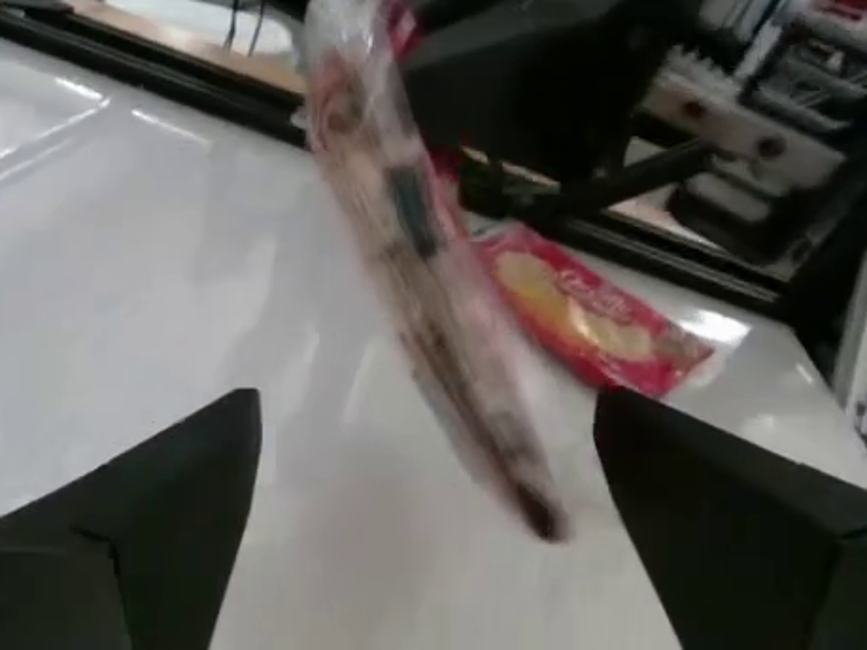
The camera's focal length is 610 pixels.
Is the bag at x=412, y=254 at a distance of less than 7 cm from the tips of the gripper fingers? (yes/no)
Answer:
Yes
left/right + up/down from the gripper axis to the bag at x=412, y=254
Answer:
0.3 cm to the left and 2.9 cm up
